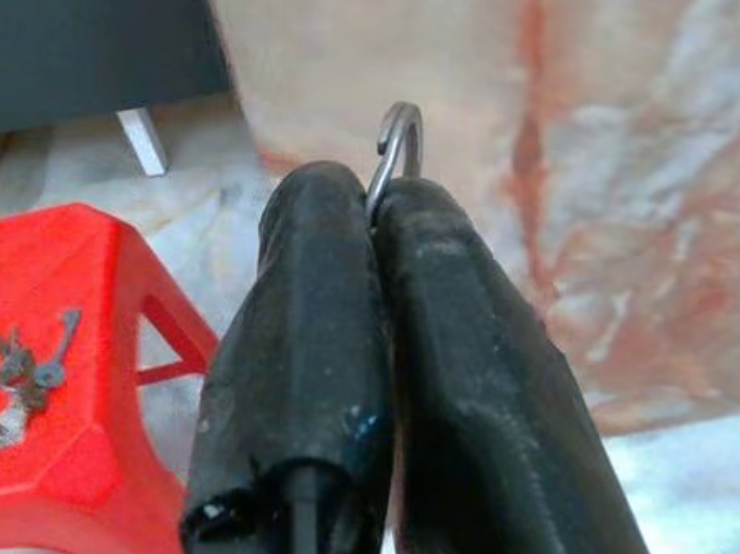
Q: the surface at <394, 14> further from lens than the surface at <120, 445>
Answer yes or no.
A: no
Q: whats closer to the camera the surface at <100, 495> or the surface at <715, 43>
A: surface at <715, 43>
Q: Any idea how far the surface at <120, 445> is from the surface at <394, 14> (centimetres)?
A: 34.1
